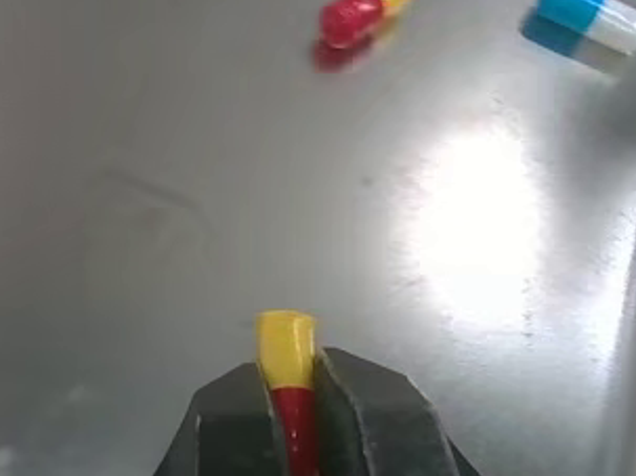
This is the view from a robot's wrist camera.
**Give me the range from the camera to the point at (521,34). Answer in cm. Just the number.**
15.7

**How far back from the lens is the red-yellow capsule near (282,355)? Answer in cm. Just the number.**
10.2

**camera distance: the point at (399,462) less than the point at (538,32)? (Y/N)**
Y

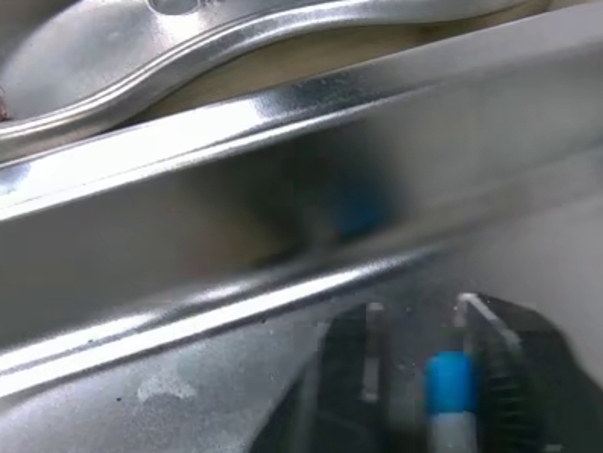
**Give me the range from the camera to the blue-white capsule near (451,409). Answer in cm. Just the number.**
8.4

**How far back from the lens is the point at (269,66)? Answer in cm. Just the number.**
12.0

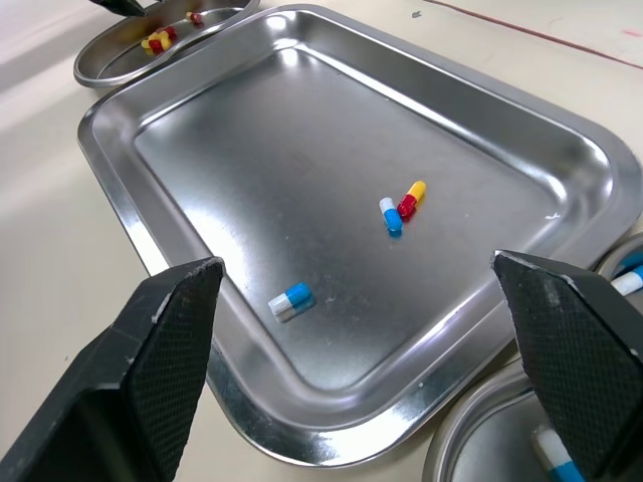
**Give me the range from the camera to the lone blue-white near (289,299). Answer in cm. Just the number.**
18.2

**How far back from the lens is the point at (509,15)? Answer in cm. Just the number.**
29.1

